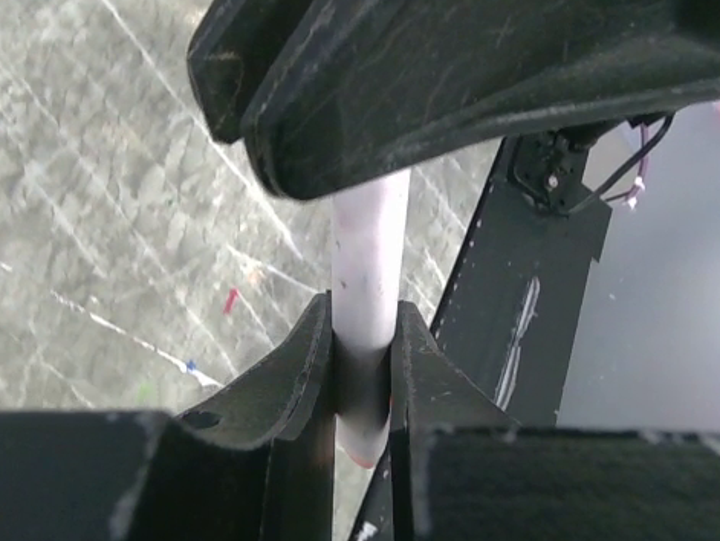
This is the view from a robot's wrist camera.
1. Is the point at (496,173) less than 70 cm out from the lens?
yes
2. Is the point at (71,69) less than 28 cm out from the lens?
no
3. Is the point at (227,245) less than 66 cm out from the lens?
yes
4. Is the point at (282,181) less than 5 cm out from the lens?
no
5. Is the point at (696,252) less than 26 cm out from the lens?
no
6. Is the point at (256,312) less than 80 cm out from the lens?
yes
